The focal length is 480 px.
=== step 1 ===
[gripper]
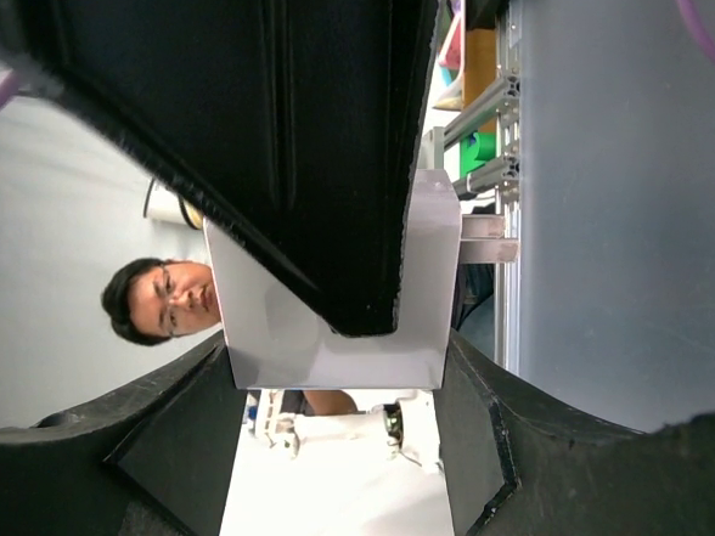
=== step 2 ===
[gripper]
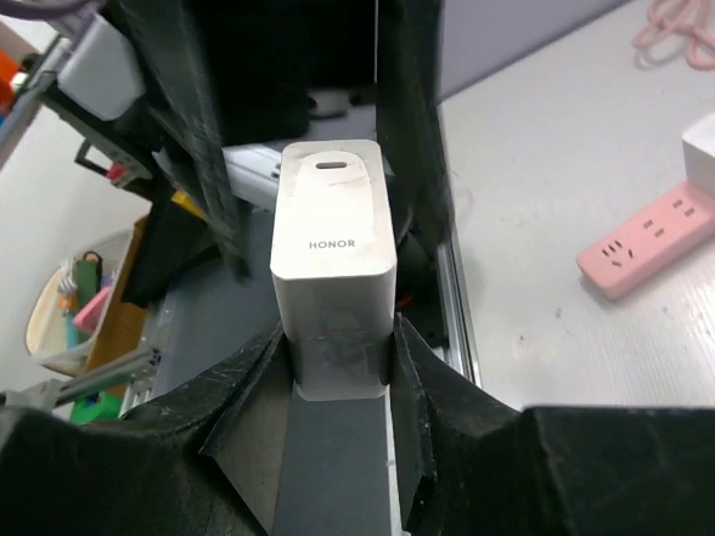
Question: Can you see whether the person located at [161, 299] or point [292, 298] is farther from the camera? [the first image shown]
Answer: the person located at [161, 299]

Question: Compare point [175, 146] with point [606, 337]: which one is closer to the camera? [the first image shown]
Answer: point [175, 146]

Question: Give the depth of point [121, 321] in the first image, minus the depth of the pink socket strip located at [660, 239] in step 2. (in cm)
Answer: 65.0 cm

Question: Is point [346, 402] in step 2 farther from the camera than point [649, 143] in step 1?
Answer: yep

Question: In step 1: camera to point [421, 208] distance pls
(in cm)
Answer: 11.3 cm

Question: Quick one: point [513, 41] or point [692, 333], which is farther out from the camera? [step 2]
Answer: point [513, 41]

